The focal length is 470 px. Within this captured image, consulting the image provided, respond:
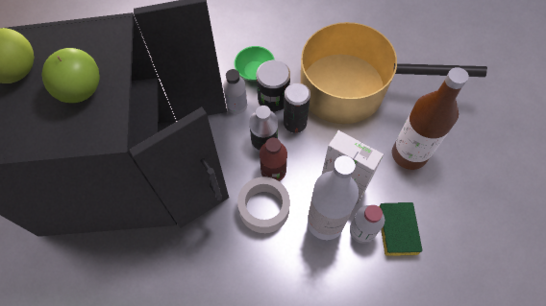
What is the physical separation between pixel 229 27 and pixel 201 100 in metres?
0.280

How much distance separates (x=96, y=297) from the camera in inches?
36.38

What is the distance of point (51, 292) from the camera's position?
928 millimetres

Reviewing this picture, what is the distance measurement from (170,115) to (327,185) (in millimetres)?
446

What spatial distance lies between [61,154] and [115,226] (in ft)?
1.157

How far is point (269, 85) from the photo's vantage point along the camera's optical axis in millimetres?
1003

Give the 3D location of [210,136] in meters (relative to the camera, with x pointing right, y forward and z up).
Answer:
(-0.099, 0.736, 0.026)

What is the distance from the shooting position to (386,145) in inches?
41.92

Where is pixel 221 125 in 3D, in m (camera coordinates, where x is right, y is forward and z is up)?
(-0.121, 1.088, 0.066)

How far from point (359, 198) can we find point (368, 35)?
0.373 metres

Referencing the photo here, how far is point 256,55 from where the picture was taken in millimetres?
1153

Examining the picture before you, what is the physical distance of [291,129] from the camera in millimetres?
1058

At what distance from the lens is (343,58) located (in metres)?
1.157

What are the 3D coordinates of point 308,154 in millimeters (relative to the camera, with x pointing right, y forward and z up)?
(76, 1055, -3)

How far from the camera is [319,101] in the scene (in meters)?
1.031

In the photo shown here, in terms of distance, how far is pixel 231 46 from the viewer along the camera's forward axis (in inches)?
46.52
